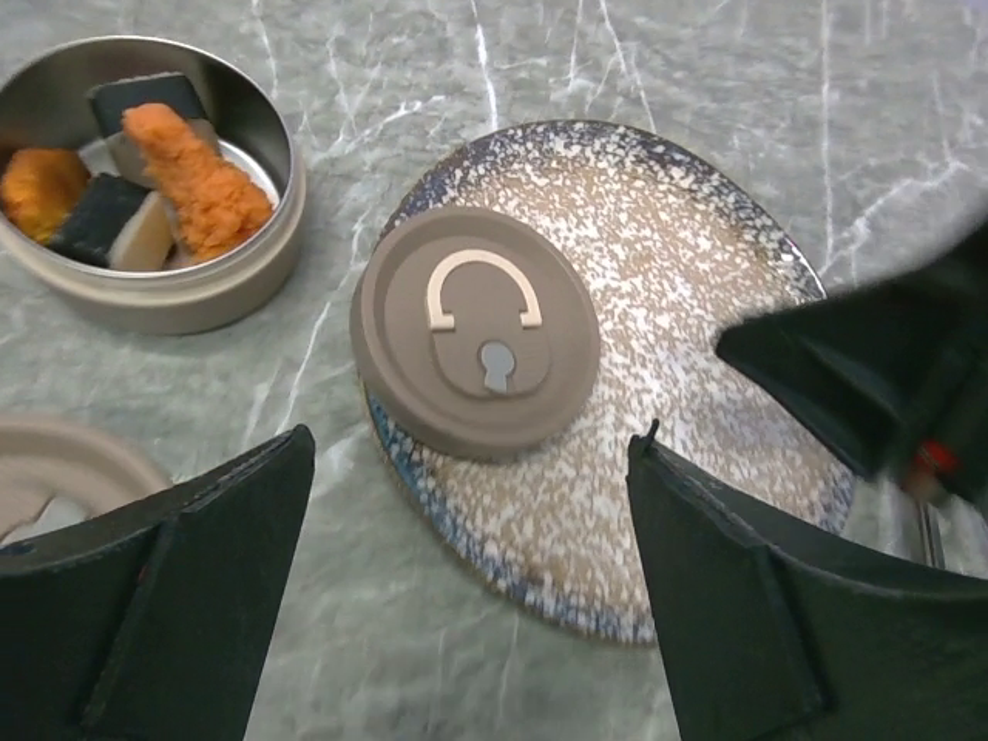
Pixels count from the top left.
**Question:** What width must the gripper clear to close on the lid at (474, 331)? Say it as you would aloud.
**Answer:** one hundred fourteen millimetres

**Question:** Camera-to-food at (42, 184) range? Say it as you would aloud.
**Answer:** two hundred fourteen millimetres

**Question:** What is the true 3D distance from the lid at (474, 331) to the speckled plate at (676, 255)? Say it as you would aloud.
**Answer:** one hundred forty-eight millimetres

